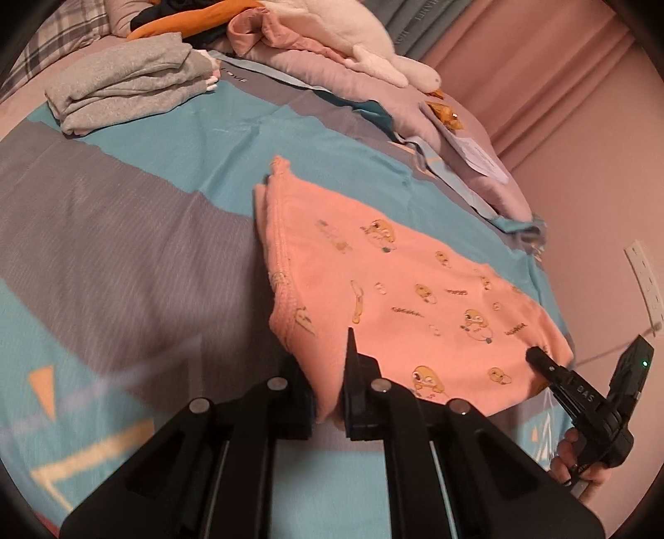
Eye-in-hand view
what is distance of the surface at (349, 64) to the camera
Answer:
47.3 centimetres
How much larger is the depth of the surface at (216, 91) than that of the surface at (172, 296)?
Answer:
13.8 centimetres
Is the surface at (240, 253) further away from the camera than the surface at (126, 370)?
Answer:
yes
Distance between the surface at (172, 296) and the surface at (428, 204) please
Answer:
37.4 centimetres
Please identify which of the surface at (545, 297) and the surface at (428, 204) is nearest the camera.
Answer:
the surface at (428, 204)
